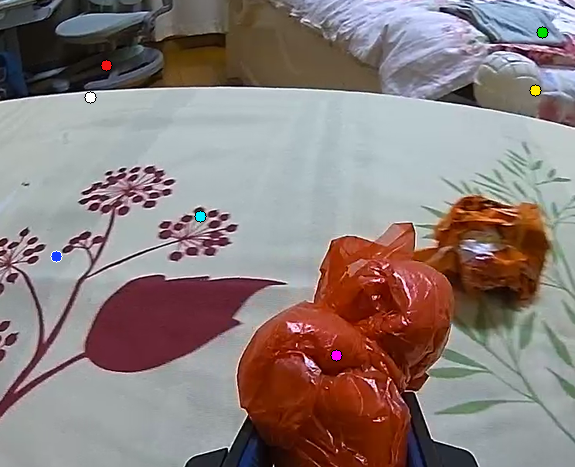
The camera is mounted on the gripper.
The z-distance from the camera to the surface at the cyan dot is 0.25 m.
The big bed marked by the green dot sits 0.65 m from the camera.
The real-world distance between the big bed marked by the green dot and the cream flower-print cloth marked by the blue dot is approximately 0.76 m.
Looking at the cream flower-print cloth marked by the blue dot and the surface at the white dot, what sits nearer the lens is the cream flower-print cloth marked by the blue dot.
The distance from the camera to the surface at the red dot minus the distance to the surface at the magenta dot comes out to 2.11 m.
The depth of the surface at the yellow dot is 0.53 m.
